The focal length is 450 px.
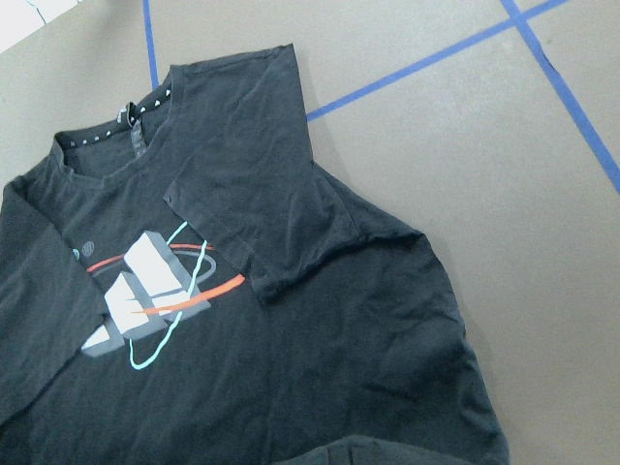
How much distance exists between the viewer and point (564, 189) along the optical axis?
0.353 meters

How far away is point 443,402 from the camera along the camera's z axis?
33.0 centimetres

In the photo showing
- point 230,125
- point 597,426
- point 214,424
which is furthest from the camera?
point 230,125

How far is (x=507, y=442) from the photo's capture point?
31.0cm

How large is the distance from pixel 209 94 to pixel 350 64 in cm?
17.2

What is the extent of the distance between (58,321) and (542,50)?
0.559 metres

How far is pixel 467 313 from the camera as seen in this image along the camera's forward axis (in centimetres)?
34.9

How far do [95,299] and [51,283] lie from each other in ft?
0.239

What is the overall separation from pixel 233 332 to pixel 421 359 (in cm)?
17.1

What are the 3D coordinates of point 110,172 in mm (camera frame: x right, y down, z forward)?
(-243, -70, 543)

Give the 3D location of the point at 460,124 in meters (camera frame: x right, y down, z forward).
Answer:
(0.134, -0.096, 0.403)

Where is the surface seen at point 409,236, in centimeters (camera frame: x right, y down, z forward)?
(8.3, 0.5, 38.1)

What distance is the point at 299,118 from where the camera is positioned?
1.525ft

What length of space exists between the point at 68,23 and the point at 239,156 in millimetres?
451

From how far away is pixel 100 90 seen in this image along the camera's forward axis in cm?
61.5

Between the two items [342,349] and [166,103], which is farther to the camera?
[166,103]

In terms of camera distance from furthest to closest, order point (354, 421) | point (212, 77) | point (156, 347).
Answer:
1. point (212, 77)
2. point (156, 347)
3. point (354, 421)

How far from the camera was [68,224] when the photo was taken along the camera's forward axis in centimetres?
54.1

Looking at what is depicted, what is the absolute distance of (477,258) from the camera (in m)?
0.360

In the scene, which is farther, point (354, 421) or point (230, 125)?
point (230, 125)

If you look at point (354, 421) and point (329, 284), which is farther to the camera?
point (329, 284)

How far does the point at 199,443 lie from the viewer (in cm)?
39.0

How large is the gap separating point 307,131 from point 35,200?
1.228ft
